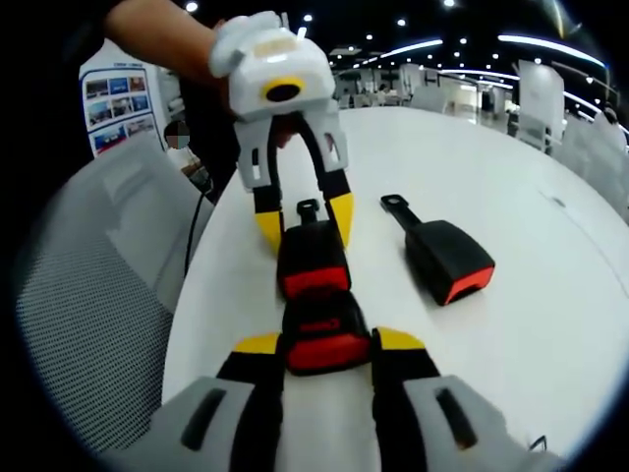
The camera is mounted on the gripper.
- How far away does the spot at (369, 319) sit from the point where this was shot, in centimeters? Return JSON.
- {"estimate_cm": 13.3}
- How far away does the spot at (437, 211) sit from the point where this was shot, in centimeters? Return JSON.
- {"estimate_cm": 21.4}
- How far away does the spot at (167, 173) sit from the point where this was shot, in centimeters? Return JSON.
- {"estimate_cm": 24.2}
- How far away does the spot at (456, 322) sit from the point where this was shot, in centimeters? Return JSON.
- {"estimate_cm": 11.5}
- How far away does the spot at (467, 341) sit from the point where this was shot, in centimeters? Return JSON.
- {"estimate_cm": 10.2}
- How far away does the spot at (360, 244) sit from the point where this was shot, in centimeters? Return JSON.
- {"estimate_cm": 19.2}
